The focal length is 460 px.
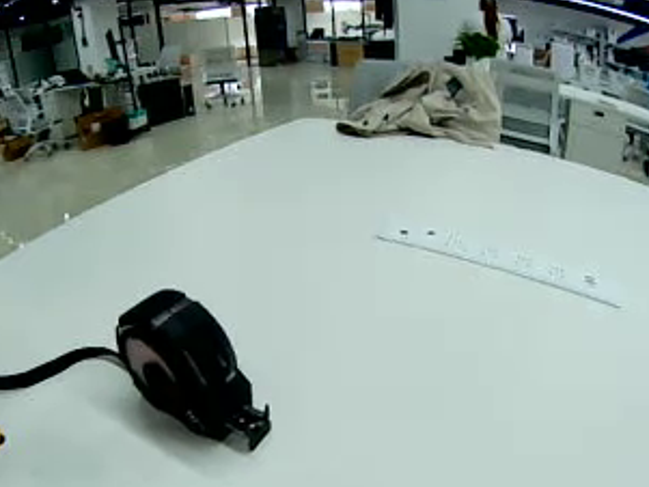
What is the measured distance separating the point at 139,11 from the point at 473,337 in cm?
649.7

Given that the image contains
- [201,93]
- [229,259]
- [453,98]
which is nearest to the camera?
[229,259]

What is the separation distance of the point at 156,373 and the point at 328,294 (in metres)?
0.20

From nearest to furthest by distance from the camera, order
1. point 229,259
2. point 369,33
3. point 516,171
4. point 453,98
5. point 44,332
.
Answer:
point 44,332
point 229,259
point 516,171
point 453,98
point 369,33

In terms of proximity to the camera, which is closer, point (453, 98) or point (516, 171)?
point (516, 171)

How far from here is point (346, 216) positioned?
23.56 inches

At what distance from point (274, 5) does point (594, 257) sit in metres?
6.41

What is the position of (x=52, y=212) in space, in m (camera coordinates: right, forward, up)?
(-1.789, 2.680, 0.278)

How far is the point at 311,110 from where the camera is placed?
4.79 m

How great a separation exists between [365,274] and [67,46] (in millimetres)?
6559

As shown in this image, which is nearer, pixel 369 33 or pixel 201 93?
pixel 201 93

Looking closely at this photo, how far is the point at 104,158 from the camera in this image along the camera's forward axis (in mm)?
3767

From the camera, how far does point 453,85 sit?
1180mm

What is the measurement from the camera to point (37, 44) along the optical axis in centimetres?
501.5

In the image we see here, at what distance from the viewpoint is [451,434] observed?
28.2cm

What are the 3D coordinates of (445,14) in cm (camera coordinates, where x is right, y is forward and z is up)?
(155.0, 498.0, 284.0)

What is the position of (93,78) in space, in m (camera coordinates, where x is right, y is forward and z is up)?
(-2.451, 4.442, 1.971)

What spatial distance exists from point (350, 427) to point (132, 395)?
0.17 metres

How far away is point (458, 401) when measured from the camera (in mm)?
309

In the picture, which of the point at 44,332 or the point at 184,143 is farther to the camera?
the point at 184,143

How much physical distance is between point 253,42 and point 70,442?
648.1cm

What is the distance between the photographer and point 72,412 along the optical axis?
289 millimetres

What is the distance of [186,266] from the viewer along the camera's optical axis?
488 millimetres
